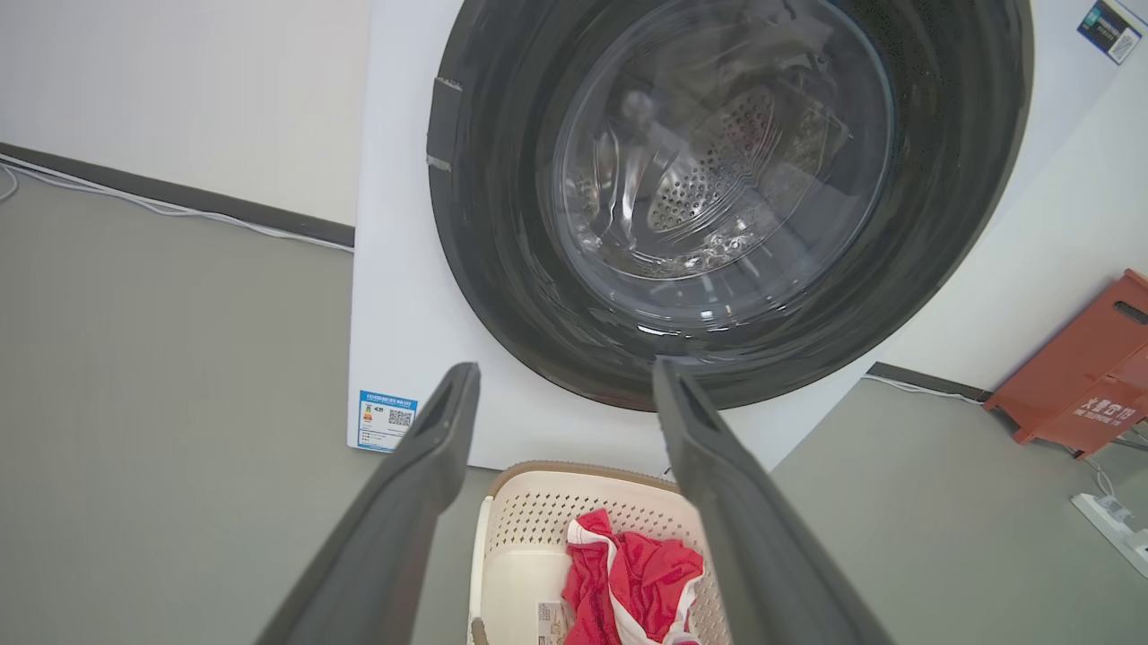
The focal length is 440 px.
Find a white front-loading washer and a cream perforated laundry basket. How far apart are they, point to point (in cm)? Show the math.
White front-loading washer: pixel (719, 167), depth ≈ 41.3 cm
Cream perforated laundry basket: pixel (548, 491), depth ≈ 51.4 cm
Difference across the image ≈ 38.9 cm
Depth difference = 51.4 − 41.3 = 10.1 cm
Straight-line distance = √(difference across the image² + depth difference²) = √(38.9² + 10.1²) = 40.2 cm
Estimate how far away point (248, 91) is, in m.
0.75
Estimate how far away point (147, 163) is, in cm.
79.8
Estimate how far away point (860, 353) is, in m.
0.46
